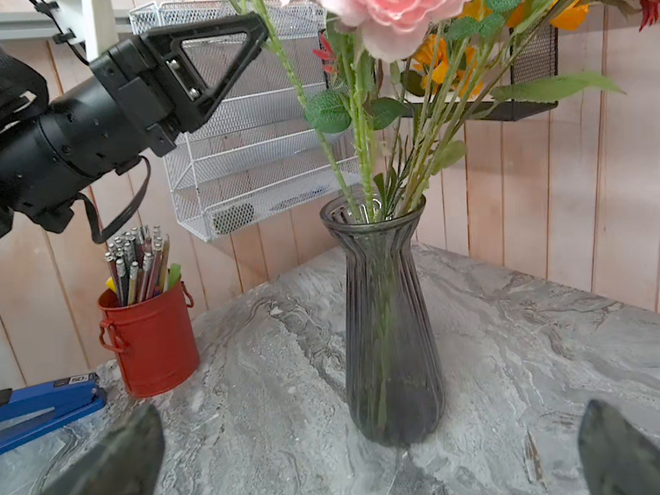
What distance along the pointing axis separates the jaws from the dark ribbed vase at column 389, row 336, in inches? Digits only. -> 8.8
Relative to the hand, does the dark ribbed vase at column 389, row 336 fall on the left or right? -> right
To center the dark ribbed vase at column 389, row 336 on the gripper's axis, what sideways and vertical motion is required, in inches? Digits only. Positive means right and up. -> (0.4, -7.8)
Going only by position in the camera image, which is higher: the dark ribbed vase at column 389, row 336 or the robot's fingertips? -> the dark ribbed vase at column 389, row 336
